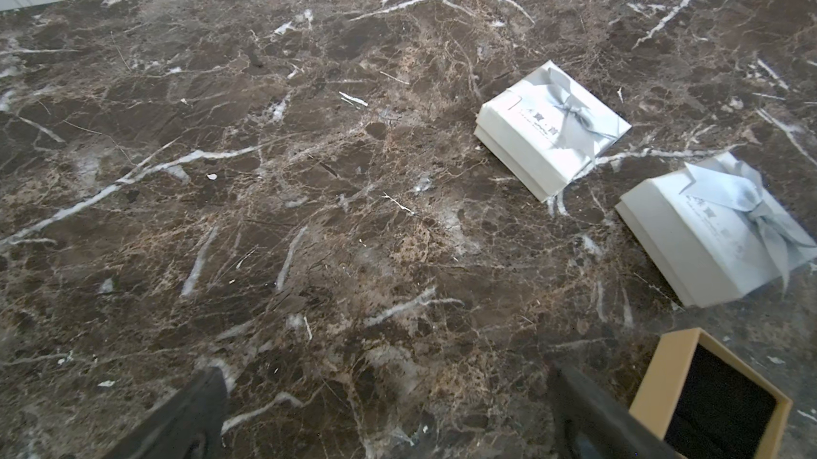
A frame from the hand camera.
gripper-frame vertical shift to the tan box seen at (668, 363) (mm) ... 68 down
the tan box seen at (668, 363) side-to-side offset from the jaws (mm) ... 155 to the right
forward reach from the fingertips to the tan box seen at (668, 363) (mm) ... 58
